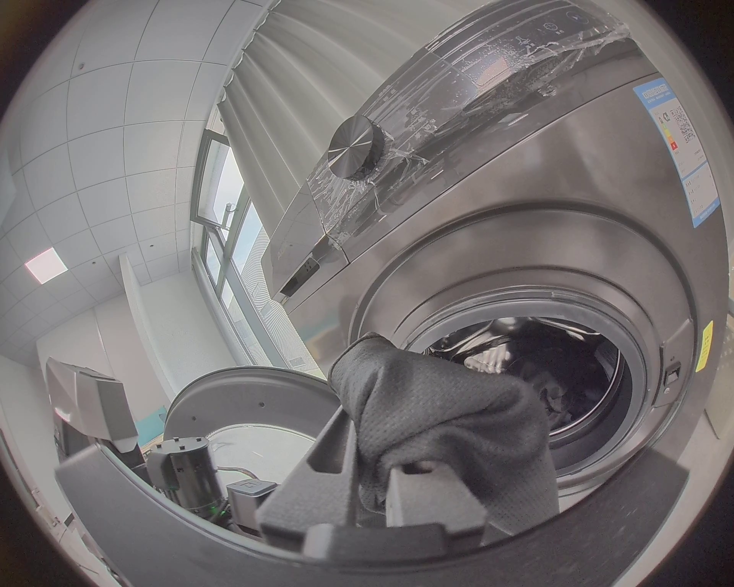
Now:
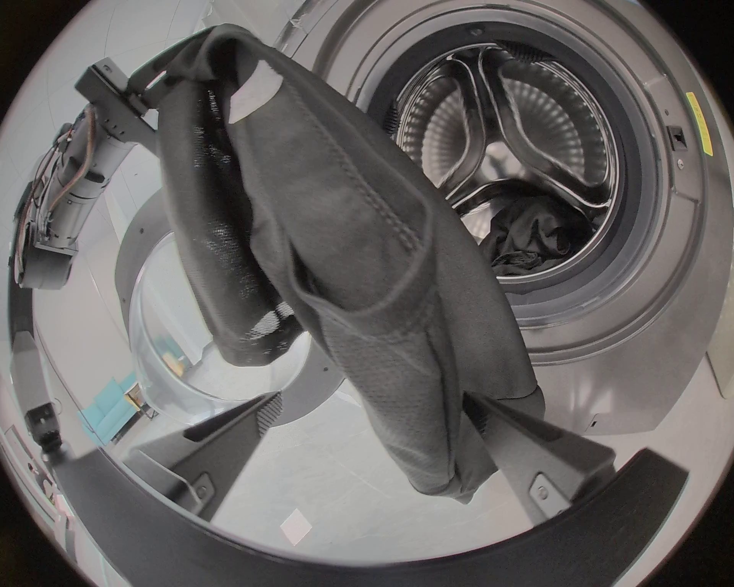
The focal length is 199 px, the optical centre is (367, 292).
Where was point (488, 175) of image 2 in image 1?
[503, 324]
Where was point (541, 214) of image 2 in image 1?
[550, 384]
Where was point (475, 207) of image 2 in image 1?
[491, 348]
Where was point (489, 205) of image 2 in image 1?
[503, 347]
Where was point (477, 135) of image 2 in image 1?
hidden
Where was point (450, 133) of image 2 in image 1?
hidden
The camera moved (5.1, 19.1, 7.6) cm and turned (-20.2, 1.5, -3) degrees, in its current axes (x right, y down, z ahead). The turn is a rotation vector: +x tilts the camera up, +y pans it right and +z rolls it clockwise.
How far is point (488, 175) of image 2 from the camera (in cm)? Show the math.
In image 1: (503, 324)
Lens distortion: too large to triangulate
Depth by eye ≈ 34.0 cm
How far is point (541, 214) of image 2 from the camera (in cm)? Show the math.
In image 1: (550, 384)
Lens distortion: too large to triangulate
Depth by eye ≈ 22.1 cm
